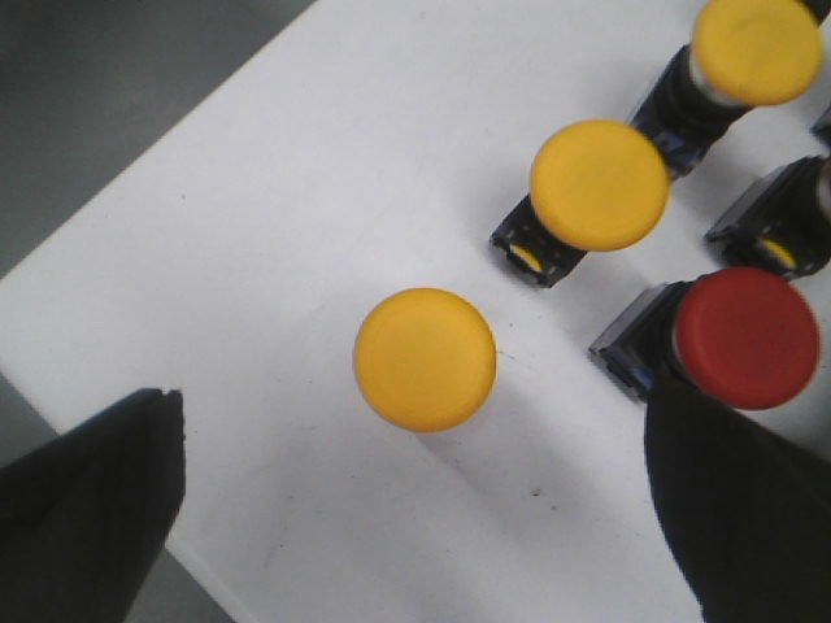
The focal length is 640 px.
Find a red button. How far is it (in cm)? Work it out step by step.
Position in the image: (745, 327)
Endpoints: (746, 268), (746, 408)
Apparent size = 408 − 268 = 140 px
Real size ≈ 3.8 cm
Distance = focal length × real size ÷ apparent size = 640 × 3.8 ÷ 140 = 17.4 cm
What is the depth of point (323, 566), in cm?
22.8
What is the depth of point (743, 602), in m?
0.076
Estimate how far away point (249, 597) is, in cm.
22.6
